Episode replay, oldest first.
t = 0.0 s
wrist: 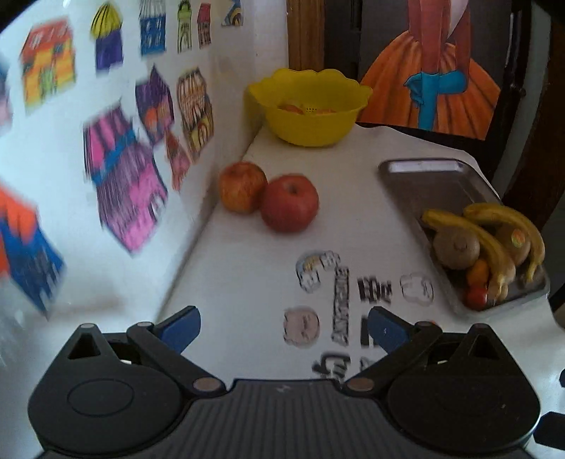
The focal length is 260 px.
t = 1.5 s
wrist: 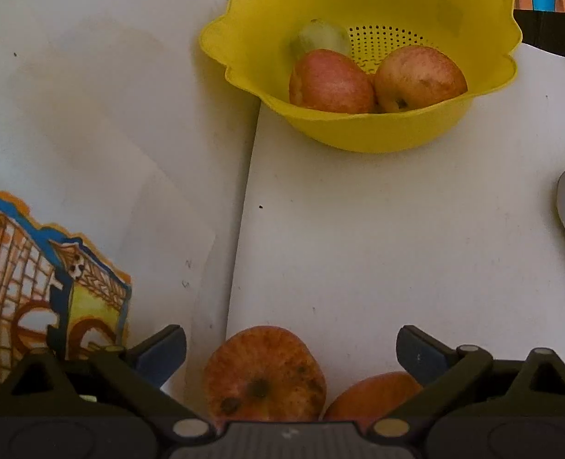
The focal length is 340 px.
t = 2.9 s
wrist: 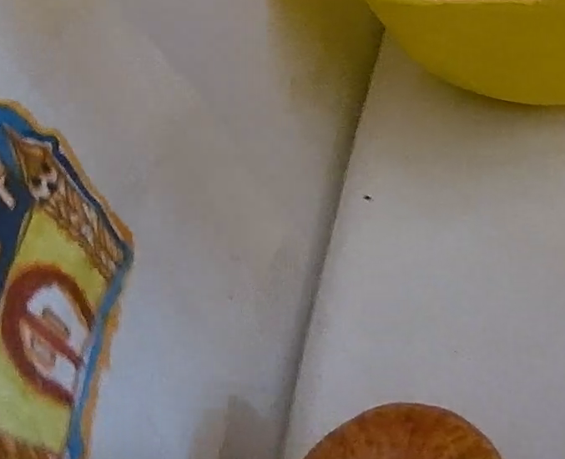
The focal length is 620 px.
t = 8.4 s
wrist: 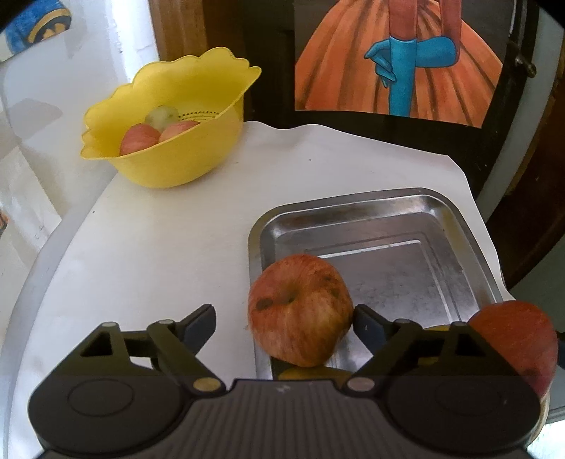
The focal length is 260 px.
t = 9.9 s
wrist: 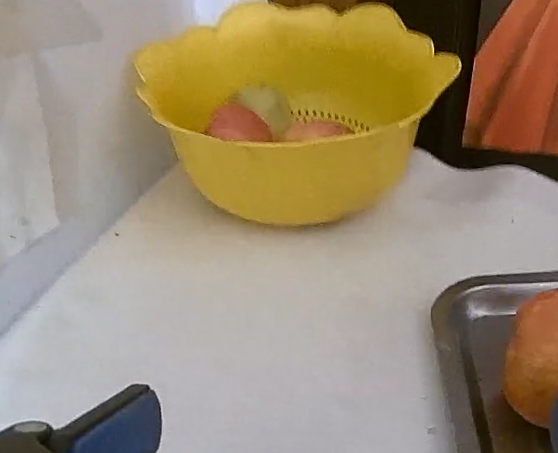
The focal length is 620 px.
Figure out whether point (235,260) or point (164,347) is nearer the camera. Point (164,347).
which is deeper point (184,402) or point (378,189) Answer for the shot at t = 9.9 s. Point (378,189).
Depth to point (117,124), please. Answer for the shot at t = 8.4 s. 26.5 cm.
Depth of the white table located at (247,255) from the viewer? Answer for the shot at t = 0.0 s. 29.1 cm.
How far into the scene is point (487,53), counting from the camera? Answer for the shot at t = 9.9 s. 68.8 cm.
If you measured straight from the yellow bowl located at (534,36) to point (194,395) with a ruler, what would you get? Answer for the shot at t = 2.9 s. 17.3 cm.
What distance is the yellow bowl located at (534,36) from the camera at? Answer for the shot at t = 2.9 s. 21.2 cm.
